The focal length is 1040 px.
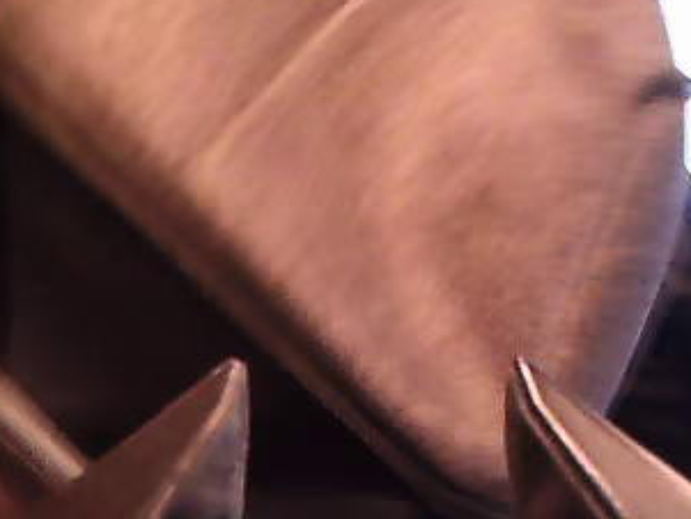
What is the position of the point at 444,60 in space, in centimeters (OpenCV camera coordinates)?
(2.8, -5.7, 29.4)

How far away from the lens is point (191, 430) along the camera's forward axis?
0.110 m

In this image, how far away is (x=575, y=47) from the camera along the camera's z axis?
0.994ft

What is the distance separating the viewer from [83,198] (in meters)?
0.301

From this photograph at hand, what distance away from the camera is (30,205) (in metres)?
0.300

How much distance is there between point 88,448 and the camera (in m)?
0.297

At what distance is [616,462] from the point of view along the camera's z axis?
103 mm

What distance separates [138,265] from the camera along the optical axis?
30.3 centimetres

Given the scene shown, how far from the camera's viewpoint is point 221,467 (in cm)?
11.5

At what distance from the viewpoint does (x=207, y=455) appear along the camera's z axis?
0.108 m

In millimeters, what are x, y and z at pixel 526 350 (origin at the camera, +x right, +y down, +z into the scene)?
(49, 24, 281)
